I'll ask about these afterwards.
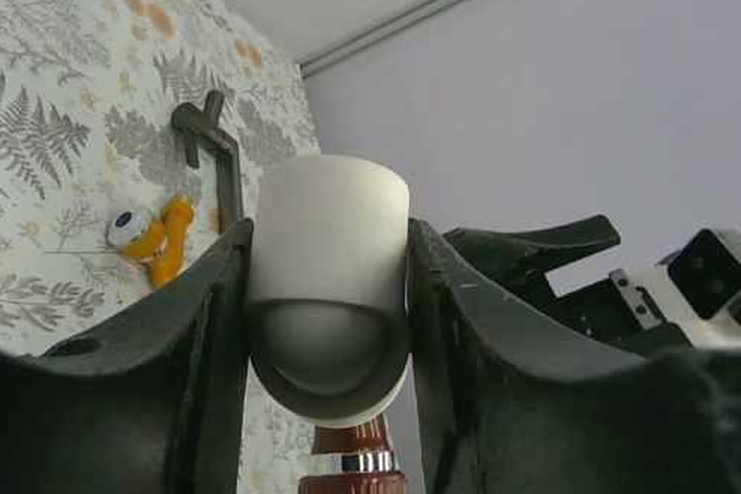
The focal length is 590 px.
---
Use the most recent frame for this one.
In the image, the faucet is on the left.
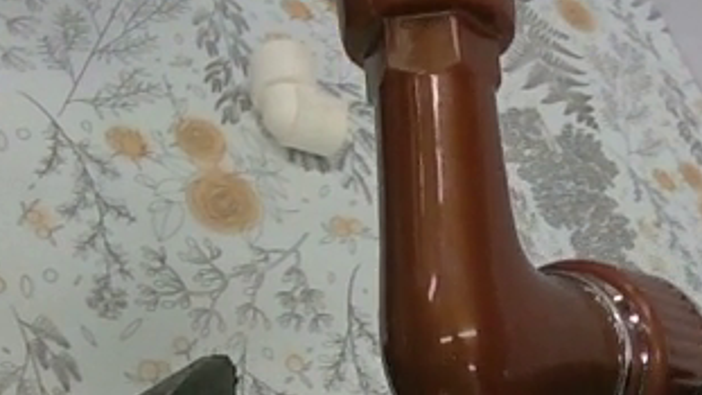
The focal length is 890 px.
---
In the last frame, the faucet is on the right.
